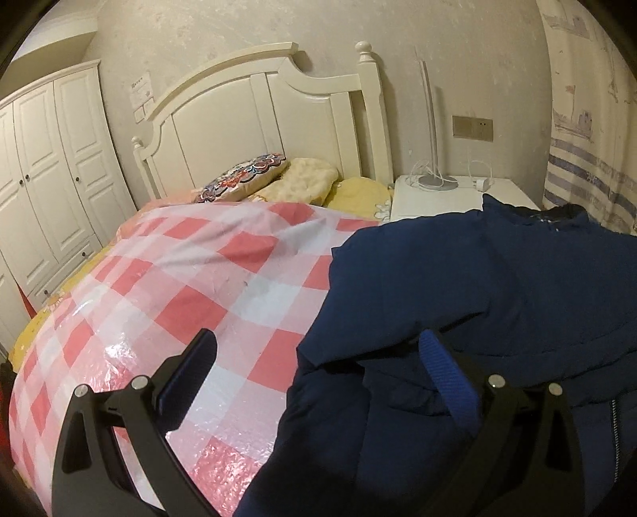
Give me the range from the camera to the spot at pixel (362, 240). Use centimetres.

about 21.0 centimetres

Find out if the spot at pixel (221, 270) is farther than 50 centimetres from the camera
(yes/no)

no

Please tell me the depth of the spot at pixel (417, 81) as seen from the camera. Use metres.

about 0.654 metres

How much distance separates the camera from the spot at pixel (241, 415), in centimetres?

about 14.3 centimetres

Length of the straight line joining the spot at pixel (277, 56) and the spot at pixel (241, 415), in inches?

about 41.6 inches

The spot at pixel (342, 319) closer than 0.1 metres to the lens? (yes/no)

no

